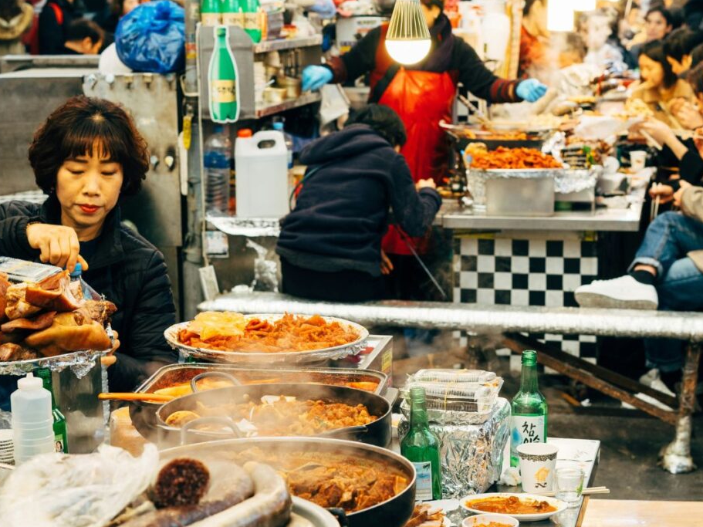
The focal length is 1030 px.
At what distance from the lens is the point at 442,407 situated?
9.73ft

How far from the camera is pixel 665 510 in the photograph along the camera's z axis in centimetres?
341

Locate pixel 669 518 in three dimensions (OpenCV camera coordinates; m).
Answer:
(1.03, 0.83, 3.35)

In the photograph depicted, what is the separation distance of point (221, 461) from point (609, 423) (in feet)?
16.8

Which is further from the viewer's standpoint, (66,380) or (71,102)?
(71,102)

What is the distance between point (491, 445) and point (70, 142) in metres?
1.89

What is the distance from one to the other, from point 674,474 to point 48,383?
4.16m

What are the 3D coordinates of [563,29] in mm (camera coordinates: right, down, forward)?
(2074, -2285, 10102)

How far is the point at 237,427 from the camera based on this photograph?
230 cm

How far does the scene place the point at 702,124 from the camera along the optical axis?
7.49m

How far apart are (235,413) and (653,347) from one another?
4416mm

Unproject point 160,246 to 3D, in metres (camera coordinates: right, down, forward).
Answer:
(-1.27, -0.11, 6.82)

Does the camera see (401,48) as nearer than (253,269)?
Yes

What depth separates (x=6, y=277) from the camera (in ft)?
8.86

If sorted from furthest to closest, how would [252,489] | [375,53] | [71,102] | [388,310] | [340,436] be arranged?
[375,53], [388,310], [71,102], [340,436], [252,489]

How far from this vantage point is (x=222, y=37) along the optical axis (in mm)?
6312

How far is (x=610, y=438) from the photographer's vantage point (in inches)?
246

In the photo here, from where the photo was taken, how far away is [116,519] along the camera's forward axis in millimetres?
1589

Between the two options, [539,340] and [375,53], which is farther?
[375,53]

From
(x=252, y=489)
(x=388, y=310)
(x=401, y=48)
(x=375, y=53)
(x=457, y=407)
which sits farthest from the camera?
(x=375, y=53)

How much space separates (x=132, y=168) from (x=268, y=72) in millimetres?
3582

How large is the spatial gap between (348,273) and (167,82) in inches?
67.5

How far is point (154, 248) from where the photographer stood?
4.06 metres
